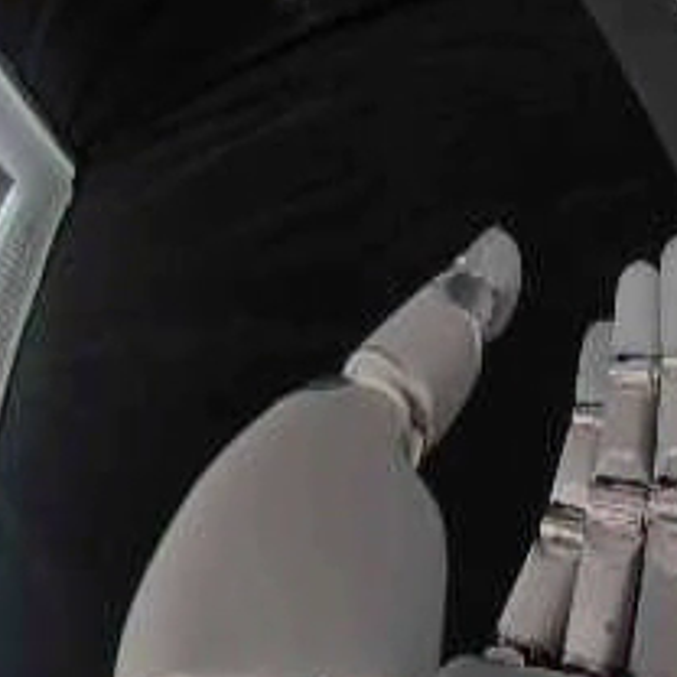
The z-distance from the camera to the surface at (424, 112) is 101.5 centimetres.
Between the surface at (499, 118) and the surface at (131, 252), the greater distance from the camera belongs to the surface at (131, 252).
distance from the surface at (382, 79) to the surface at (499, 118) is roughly 36.7 centimetres
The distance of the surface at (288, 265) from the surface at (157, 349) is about 33.1 centimetres.
